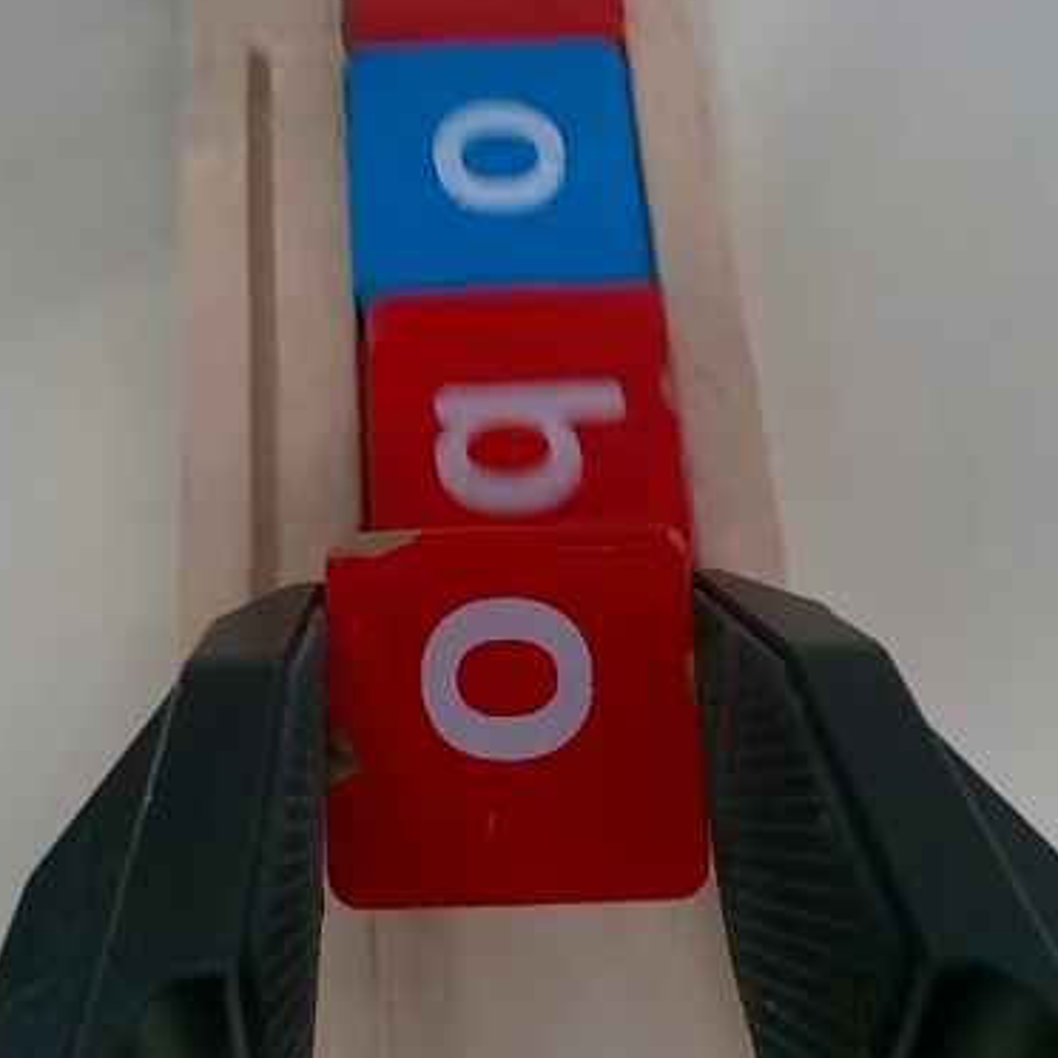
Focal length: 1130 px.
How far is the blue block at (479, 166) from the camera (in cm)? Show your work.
Actual size ≈ 3.0 cm
Endpoints: (351, 180), (636, 151)
Size in pixels = √((636 − 351)² + (180 − 151)²) = 286 px
Depth = focal length × actual size / size in pixels = 1130 × 3.0 / 286 = 11.9 cm
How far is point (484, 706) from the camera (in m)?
0.09
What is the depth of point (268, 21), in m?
0.13
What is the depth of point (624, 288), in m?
0.11
